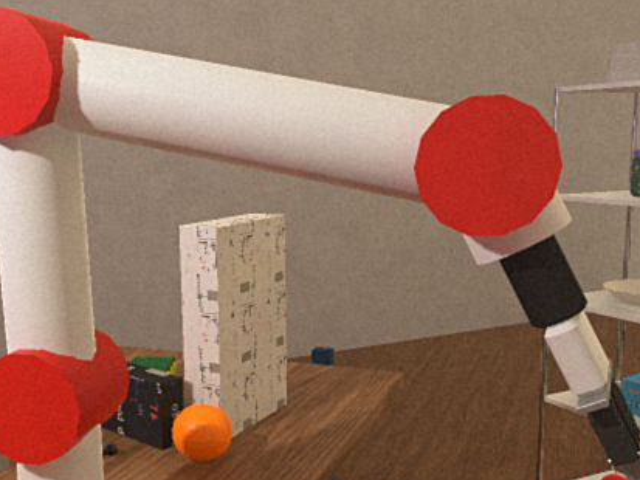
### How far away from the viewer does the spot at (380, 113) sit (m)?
0.647 m.

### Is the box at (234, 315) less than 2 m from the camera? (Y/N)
Y.

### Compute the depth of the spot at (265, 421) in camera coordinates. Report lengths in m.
1.152 m.

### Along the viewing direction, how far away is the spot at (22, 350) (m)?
0.707 m.

